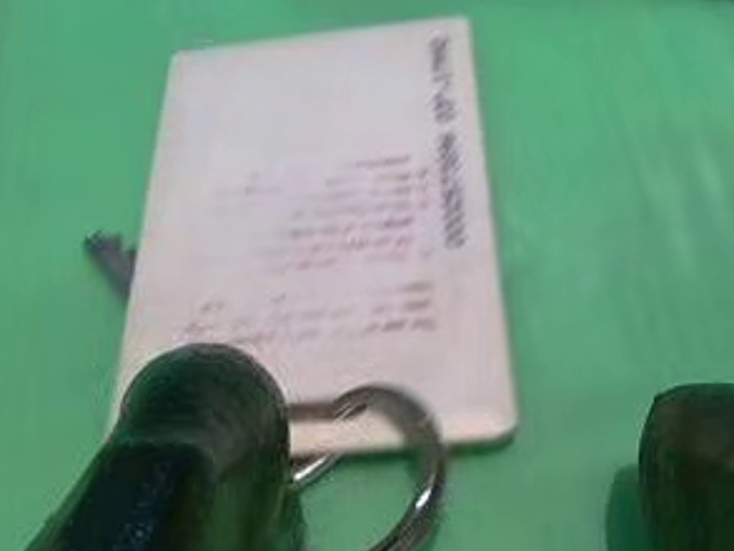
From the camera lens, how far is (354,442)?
12.7cm

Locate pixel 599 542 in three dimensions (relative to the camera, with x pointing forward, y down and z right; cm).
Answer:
(12.1, 3.2, 2.8)

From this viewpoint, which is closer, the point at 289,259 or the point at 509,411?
the point at 509,411

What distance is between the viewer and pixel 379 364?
0.136 metres

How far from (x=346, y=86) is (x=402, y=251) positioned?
3.7cm

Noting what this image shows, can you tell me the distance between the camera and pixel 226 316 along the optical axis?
0.476ft

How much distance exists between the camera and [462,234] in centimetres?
14.9

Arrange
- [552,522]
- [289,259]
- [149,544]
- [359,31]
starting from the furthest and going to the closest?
[359,31], [289,259], [552,522], [149,544]

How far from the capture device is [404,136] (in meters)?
0.164

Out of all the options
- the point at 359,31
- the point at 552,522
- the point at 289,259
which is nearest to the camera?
the point at 552,522

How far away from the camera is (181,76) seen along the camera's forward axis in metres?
0.181

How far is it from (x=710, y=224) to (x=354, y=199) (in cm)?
5.3

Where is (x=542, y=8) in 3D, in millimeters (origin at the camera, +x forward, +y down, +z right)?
(181, -47, 31)

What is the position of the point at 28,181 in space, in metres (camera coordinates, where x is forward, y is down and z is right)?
(0.177, -0.016, -0.058)

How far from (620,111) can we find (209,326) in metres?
0.074

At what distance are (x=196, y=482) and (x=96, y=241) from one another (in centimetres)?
8.9

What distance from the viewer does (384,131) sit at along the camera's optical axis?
0.165 m

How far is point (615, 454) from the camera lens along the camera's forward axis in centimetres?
12.9

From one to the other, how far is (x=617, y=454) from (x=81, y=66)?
0.124 m

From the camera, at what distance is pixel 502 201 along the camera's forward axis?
158 mm

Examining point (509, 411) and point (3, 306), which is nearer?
point (509, 411)

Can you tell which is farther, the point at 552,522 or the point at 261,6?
the point at 261,6

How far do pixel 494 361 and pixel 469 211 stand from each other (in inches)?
1.08
